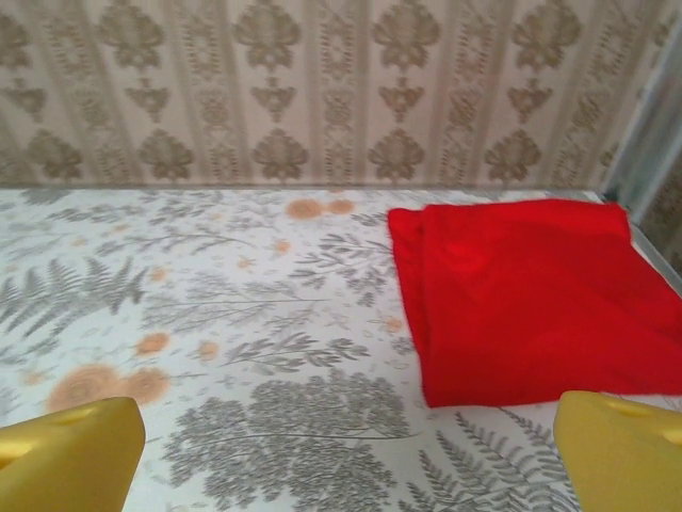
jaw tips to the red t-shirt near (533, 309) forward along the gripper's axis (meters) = 0.192
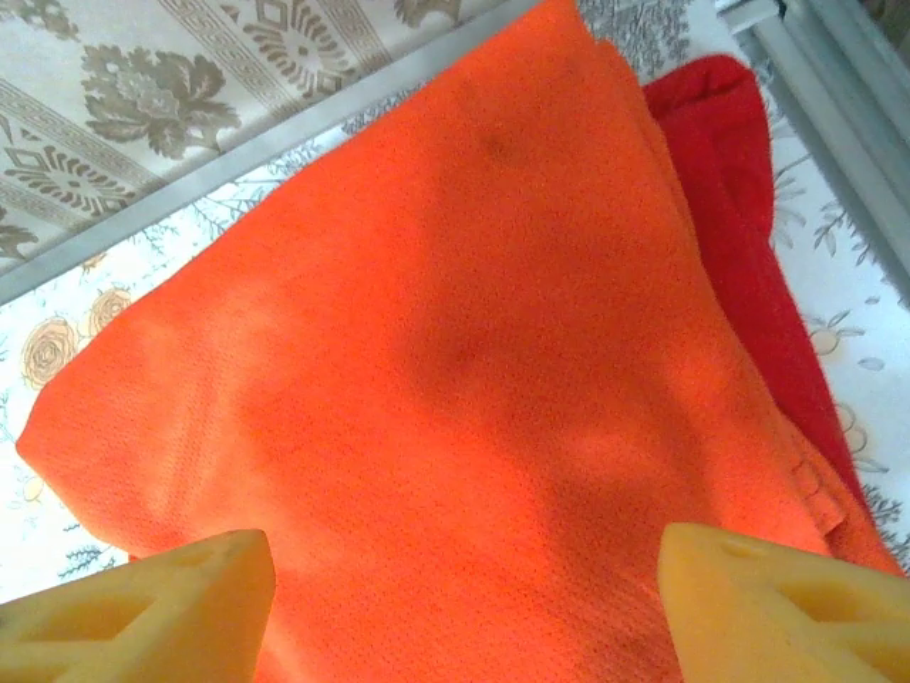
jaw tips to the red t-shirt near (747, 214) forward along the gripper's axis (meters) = 0.094
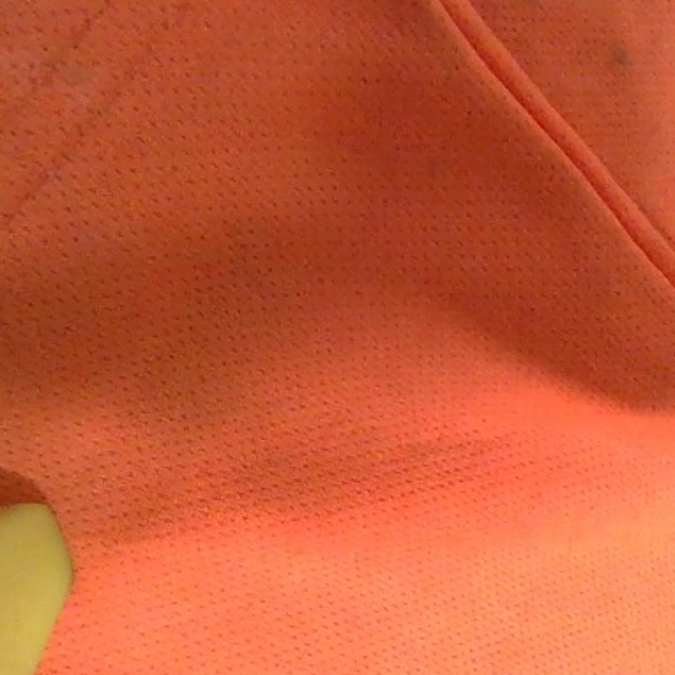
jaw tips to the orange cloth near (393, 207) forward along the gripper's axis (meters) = 0.029
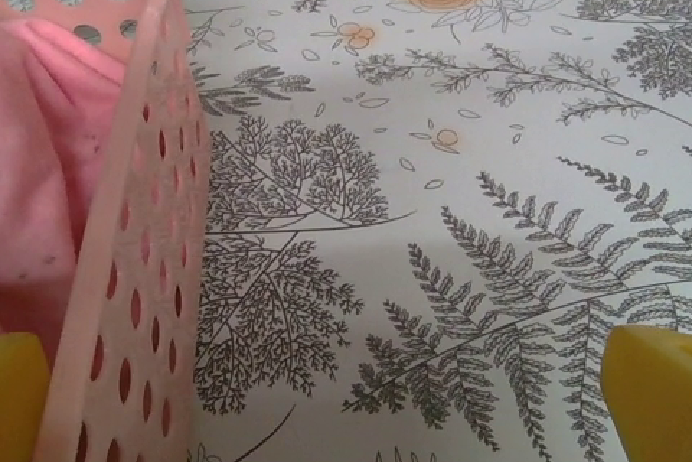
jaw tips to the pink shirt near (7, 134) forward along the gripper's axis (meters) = 0.059
